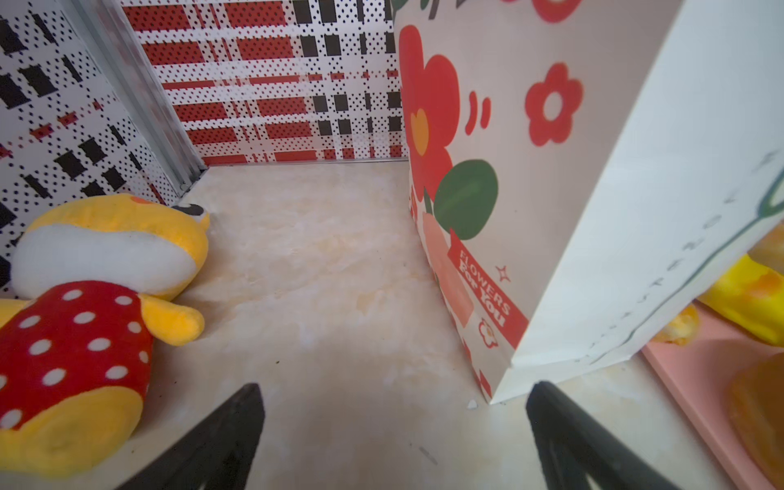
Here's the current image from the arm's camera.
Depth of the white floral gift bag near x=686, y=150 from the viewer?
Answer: 7.1 cm.
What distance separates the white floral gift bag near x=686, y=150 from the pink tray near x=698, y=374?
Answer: 20.3 cm.
